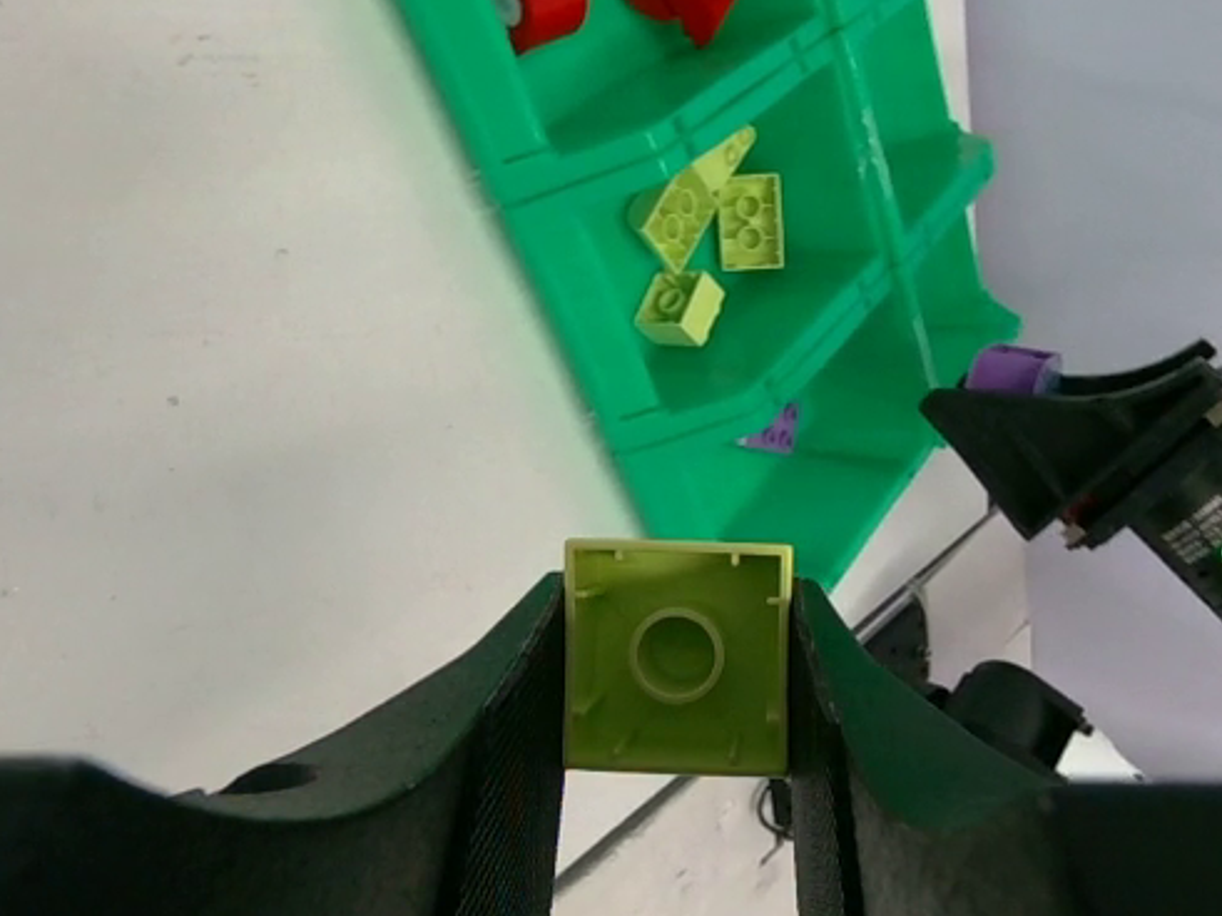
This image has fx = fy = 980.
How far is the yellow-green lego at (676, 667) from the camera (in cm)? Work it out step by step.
True size ≈ 3.2 cm
Edge pixels: (674, 773), (680, 544)
Apparent size = √((680 − 674)² + (773 − 544)²) = 229 px
Depth = focal length × true size / apparent size = 980 × 3.2 / 229 = 13.7 cm
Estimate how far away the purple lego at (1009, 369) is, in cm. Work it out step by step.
True size ≈ 4.0 cm
Edge pixels: (972, 367), (1059, 373)
Apparent size = √((1059 − 972)² + (373 − 367)²) = 87 px
Depth = focal length × true size / apparent size = 980 × 4.0 / 87 = 45.1 cm
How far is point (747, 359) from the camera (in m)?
0.455
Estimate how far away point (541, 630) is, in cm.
11.7
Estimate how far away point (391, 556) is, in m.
0.392
